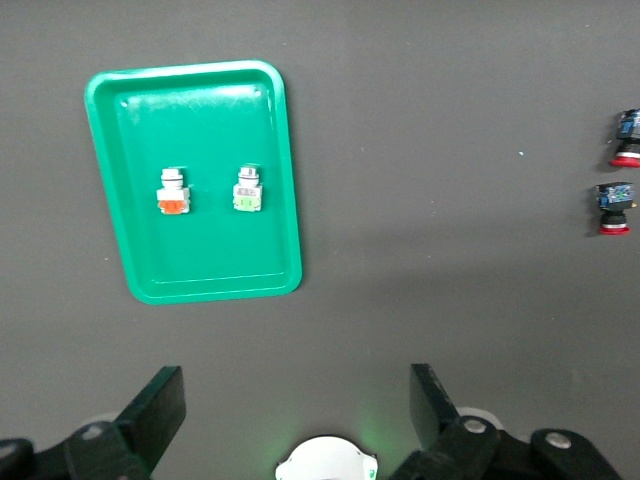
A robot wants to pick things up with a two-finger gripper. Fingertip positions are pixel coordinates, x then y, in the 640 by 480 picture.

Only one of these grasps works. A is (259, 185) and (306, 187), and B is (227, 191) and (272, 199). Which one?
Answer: B

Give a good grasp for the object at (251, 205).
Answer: [[229, 186], [270, 188]]

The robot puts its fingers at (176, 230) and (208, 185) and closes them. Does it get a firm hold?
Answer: No

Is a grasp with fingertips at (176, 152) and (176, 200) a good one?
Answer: No

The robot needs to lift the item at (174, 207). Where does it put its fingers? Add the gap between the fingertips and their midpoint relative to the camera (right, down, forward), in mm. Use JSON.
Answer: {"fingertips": [[155, 190], [196, 190]], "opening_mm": 60, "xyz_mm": [-214, -78, 564]}

